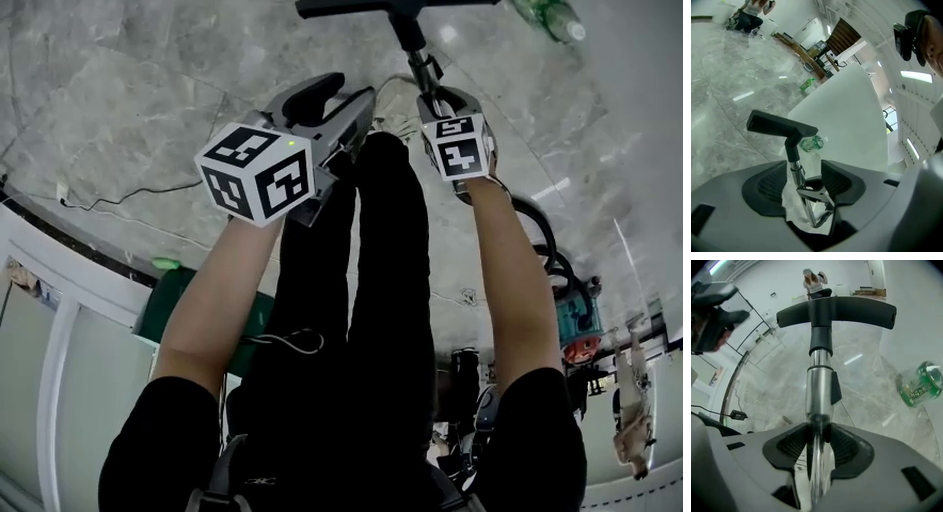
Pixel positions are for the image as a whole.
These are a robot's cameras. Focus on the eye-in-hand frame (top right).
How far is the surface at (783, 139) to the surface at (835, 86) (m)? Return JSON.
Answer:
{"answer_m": 0.432}
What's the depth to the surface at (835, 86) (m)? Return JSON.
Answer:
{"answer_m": 0.356}
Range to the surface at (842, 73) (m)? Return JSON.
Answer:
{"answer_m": 0.334}
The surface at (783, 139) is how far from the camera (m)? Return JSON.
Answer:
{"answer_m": 0.447}
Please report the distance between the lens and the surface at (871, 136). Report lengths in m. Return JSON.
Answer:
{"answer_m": 0.450}
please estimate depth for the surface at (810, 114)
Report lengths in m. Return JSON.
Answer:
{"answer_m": 0.466}
